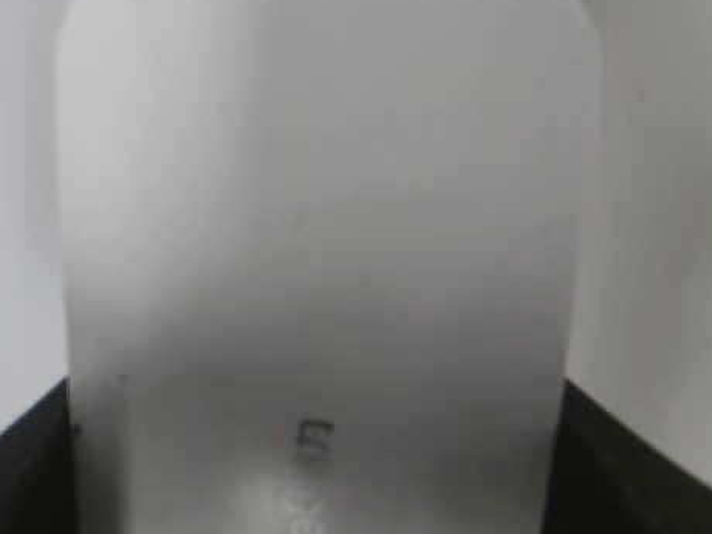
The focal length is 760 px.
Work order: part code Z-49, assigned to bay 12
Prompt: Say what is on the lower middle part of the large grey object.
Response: A small dark mark.

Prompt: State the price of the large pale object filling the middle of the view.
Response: Can't tell from the photo.

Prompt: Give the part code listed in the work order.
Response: The part code is Z-49.

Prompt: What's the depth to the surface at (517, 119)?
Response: about 3.2 in

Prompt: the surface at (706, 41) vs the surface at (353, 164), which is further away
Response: the surface at (706, 41)

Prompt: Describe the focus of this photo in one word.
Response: Blurry

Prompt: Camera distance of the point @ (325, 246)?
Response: about 3.3 in

